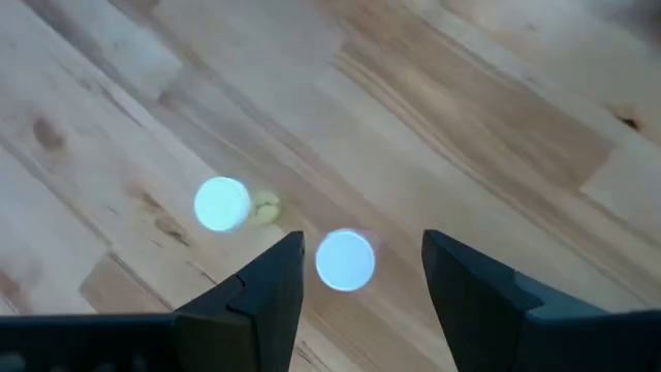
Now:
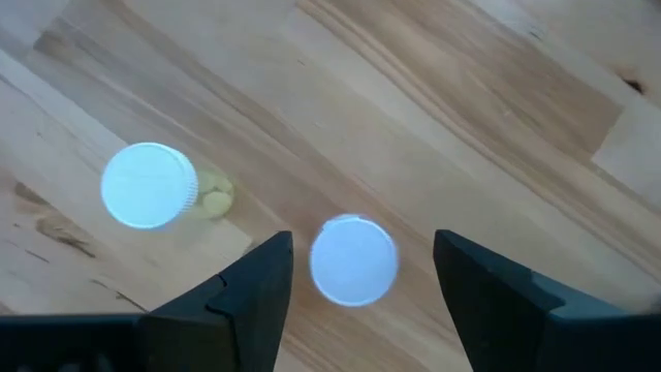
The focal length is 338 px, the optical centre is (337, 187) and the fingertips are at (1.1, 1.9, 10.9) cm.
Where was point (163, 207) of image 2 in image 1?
[229, 218]
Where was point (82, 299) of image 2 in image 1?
[179, 275]
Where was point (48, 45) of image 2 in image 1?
[164, 100]
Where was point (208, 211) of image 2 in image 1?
[261, 219]
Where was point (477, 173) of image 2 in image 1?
[473, 198]
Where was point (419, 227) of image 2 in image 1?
[417, 236]
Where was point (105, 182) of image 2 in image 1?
[197, 200]
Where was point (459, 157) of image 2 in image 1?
[457, 184]
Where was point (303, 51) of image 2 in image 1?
[335, 99]
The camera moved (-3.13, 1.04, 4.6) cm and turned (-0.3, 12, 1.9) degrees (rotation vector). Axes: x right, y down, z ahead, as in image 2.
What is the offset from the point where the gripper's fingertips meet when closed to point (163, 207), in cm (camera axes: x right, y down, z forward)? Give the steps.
In image 1: (229, 218)
Lens distortion: small
Without the rotation = (229, 218) rotated by (0.3, -12, -1.9) degrees = (145, 224)
Shift in x = 145 - 163 = -18 px
Pixels from centre = 145 - 337 = -192 px
Depth = (focal length * move right - pixels from centre * move ahead) / shift = (338 * (-3.13) - (-192) * 4.6) / (-18) = (-1057.94 - (-883.2)) / (-18) = -174.74 / (-18) = 9.7 cm
Right of the camera = (x - centre x) * depth / focal length = (163 - 337) * 9.7 / 338 = -5.0 cm
Down from the camera = (y - centre y) * depth / focal length = (207 - 187) * 9.7 / 338 = 0.6 cm
Offset = (right, down, depth) - fingertips = (-5.0, 0.6, 9.7) - (1.1, 1.9, 10.9) = (-6.1, -1.3, -1.2) cm
Between the fingers? no
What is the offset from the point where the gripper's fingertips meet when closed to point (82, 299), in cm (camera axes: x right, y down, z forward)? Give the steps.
In image 1: (179, 275)
Lens distortion: small
Without the rotation = (179, 275) rotated by (0.3, -12, -1.9) degrees = (86, 292)
Shift in y = 292 - 299 = -7 px, too small to triangulate
Depth ≈ 15.4 cm
Right of the camera ≈ -11.8 cm
Down from the camera ≈ 5.2 cm
Offset = (right, down, depth) - fingertips = (-11.8, 5.2, 15.4) - (1.1, 1.9, 10.9) = (-12.9, 3.3, 4.5) cm
Between the fingers? no
